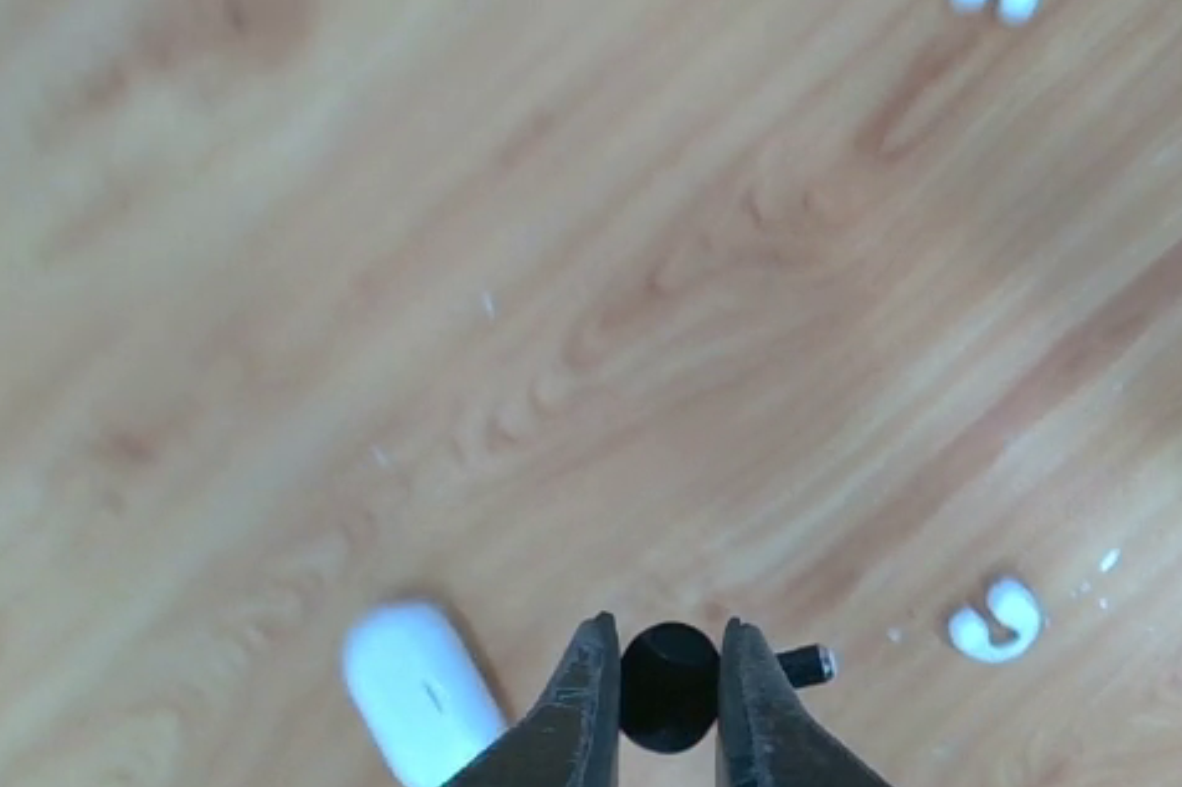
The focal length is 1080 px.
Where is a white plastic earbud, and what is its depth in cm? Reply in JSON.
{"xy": [1011, 607], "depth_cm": 33.0}
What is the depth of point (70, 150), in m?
0.391
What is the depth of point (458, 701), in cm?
34.6
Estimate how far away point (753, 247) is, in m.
0.353
